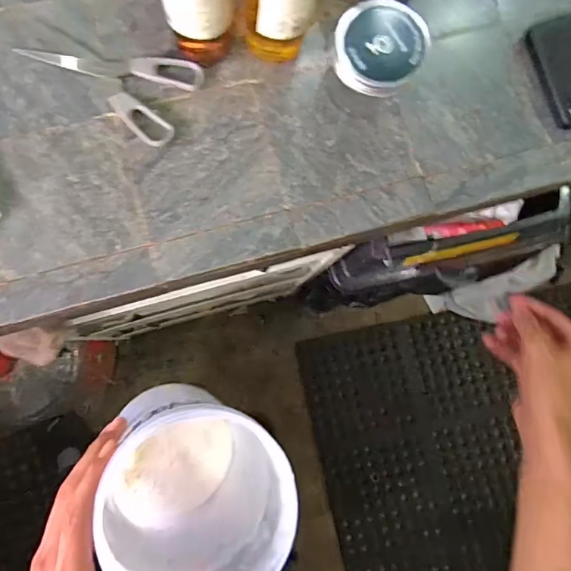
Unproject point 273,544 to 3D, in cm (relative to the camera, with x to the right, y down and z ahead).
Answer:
(-0.9, 17.4, 33.4)

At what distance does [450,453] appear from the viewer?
1485 millimetres

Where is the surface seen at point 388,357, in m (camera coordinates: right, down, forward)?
(0.307, 0.218, 1.515)

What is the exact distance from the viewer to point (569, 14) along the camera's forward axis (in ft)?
1.832

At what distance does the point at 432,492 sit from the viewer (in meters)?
1.469

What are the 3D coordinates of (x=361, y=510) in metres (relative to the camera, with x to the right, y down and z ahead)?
(0.218, 0.662, 1.481)

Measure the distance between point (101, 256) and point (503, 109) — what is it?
46.4 cm

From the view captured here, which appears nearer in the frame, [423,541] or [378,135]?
[378,135]

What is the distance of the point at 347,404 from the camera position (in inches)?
58.72

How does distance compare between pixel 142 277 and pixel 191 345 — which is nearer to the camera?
pixel 142 277

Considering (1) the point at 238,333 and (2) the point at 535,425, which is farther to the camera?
(1) the point at 238,333

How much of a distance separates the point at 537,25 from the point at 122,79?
46.9 centimetres

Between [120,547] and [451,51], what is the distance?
56.7cm

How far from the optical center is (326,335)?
1.471 m

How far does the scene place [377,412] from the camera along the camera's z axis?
4.934 feet

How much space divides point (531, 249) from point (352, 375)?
2.199 feet

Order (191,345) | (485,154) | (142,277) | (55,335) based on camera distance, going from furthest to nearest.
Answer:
(191,345) → (55,335) → (485,154) → (142,277)

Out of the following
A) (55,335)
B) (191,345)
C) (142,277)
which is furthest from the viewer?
(191,345)

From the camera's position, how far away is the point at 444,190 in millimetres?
525

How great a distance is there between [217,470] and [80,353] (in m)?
0.705

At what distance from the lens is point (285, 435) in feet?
4.820

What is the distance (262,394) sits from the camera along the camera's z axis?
148.5 centimetres

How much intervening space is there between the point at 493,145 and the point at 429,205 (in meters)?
0.103
